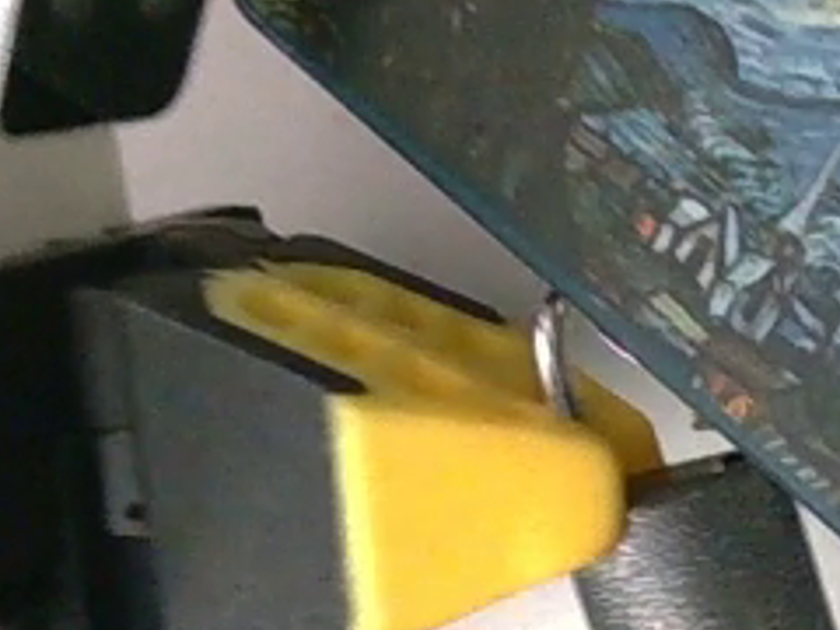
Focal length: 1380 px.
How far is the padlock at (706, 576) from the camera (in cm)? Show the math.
Physical size ~ 3.1 cm
Endpoints: (587, 615), (807, 544)
Size in the image = sqrt((807 - 587)**2 + (615 - 544)**2) = 231 px
Depth = focal length * physical size / size in the image = 1380 * 3.1 / 231 = 18.5 cm
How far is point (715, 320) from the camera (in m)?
0.161
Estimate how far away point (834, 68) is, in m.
0.150
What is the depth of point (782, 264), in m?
0.155
